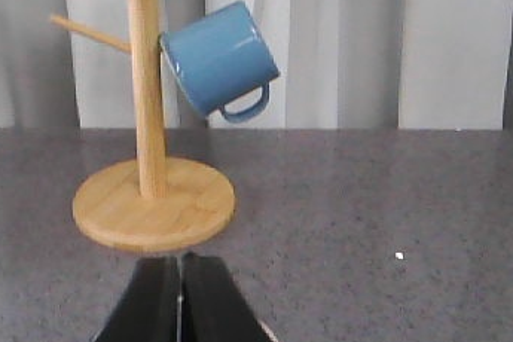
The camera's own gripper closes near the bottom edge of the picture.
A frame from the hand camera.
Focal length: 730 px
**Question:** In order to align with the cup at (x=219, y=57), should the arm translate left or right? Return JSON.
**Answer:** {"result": "right"}

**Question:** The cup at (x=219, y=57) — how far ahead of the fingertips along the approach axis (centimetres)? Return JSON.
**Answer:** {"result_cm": 40.1}

